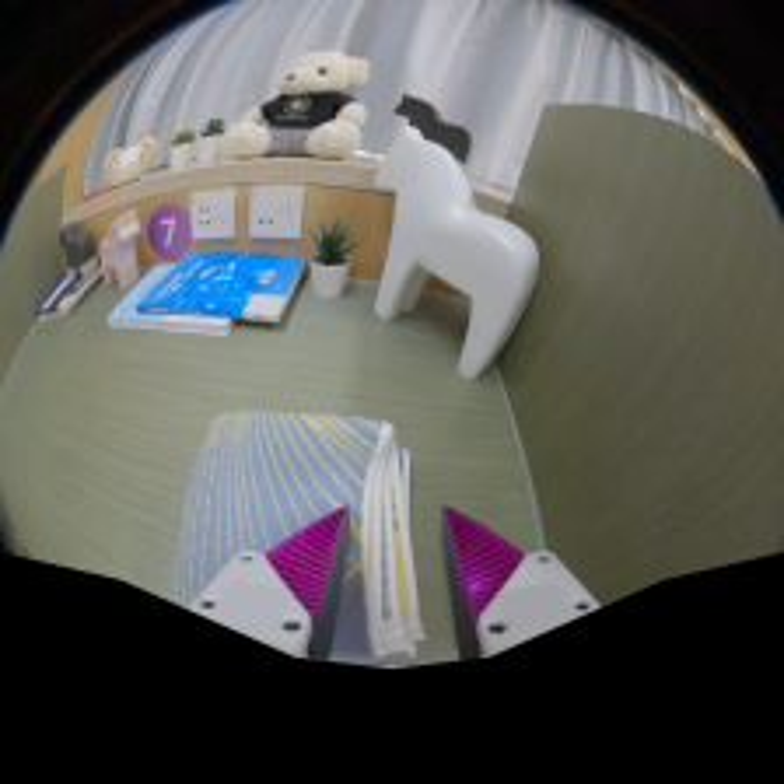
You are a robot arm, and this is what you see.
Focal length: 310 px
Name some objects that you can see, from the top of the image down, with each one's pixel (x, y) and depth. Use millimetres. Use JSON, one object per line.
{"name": "white wall socket", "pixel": [274, 211], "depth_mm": 388}
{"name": "white wall socket", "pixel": [211, 211], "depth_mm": 369}
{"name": "white horse figurine", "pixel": [439, 229], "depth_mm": 301}
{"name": "purple round sticker", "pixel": [169, 232], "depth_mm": 382}
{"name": "small potted plant", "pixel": [330, 267], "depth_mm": 401}
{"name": "blue book", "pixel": [232, 285], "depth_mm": 374}

